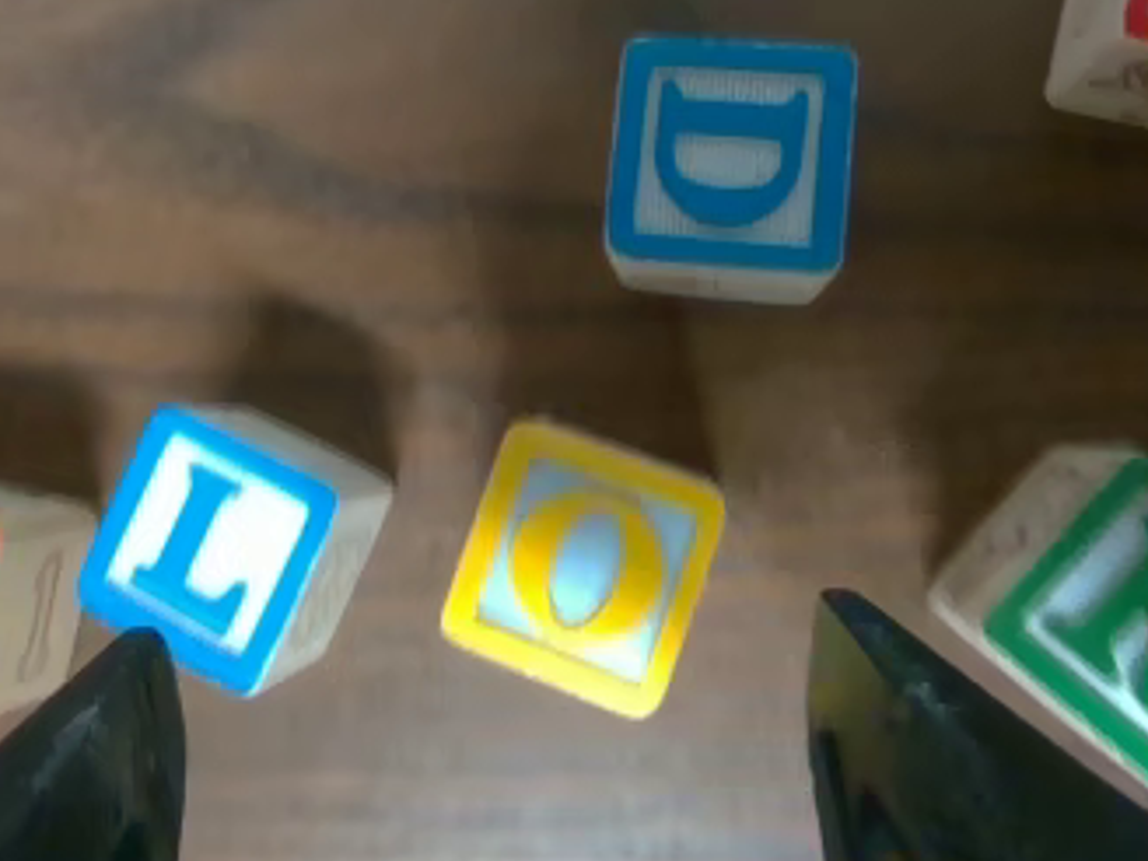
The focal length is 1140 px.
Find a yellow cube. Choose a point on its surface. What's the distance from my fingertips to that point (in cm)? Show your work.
Where the fingertips would meet: pixel (459, 716), depth: about 9.5 cm
Yellow cube: pixel (579, 586), depth: about 14.4 cm
Ahead = object depth - fingertip depth = 14.4 - 9.5 = 4.9 cm
Right of the fingertips: about 1.5 cm
Down from the fingertips: about 0.2 cm
Total distance = sqrt(ahead^2 + right^2 + down^2) = sqrt(4.9^2 + 1.5^2 + 0.2^2) = 5.1 cm
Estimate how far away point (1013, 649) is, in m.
0.133
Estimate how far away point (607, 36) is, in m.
0.184
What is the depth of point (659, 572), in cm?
14.2
